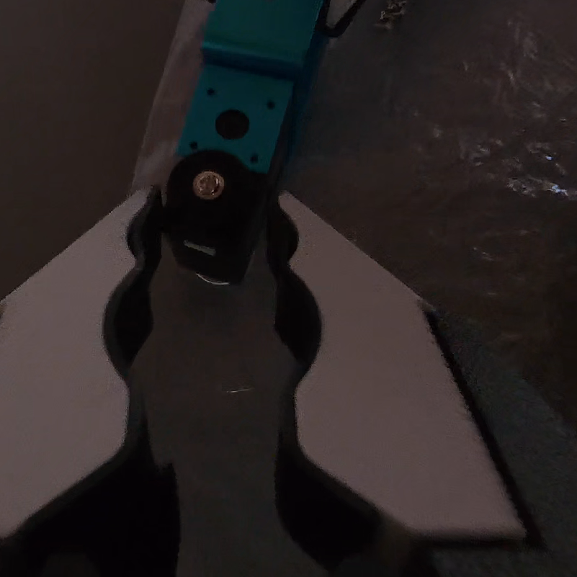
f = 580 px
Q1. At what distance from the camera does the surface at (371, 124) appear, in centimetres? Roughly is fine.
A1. Approx. 19 cm.

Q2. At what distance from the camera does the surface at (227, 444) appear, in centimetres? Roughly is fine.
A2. Approx. 16 cm.

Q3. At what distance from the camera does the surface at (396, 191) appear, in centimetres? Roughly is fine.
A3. Approx. 19 cm.

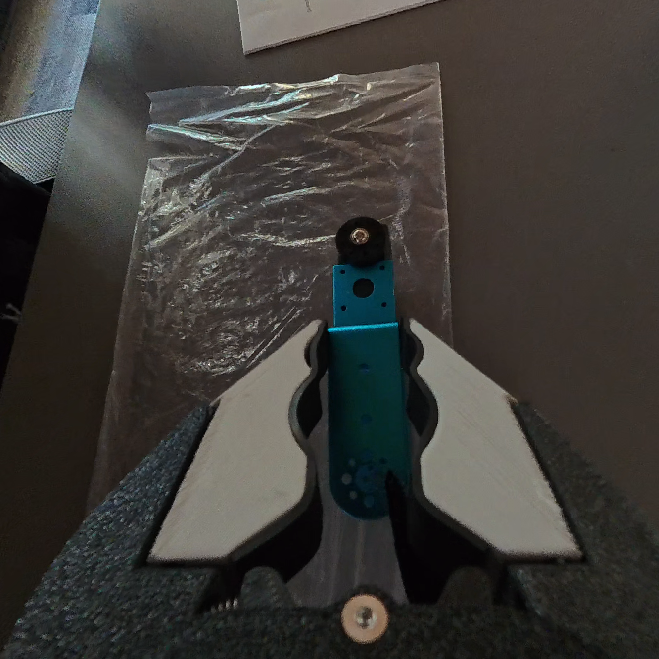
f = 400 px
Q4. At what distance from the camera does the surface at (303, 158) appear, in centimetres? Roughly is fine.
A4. Approx. 24 cm.

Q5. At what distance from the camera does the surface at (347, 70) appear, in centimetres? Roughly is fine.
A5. Approx. 25 cm.

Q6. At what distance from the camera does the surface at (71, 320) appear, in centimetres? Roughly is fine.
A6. Approx. 24 cm.

